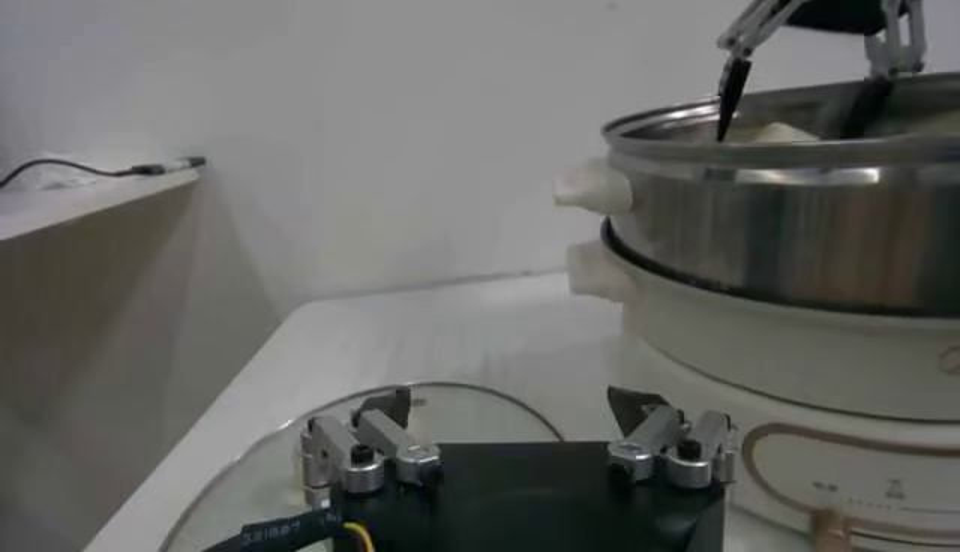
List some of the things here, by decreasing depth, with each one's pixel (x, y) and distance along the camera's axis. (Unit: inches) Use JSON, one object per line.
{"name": "white shelf", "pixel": [21, 212], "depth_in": 17.9}
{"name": "white electric cooker", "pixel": [855, 417], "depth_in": 9.1}
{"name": "stainless steel steamer pot", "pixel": [870, 224], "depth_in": 7.7}

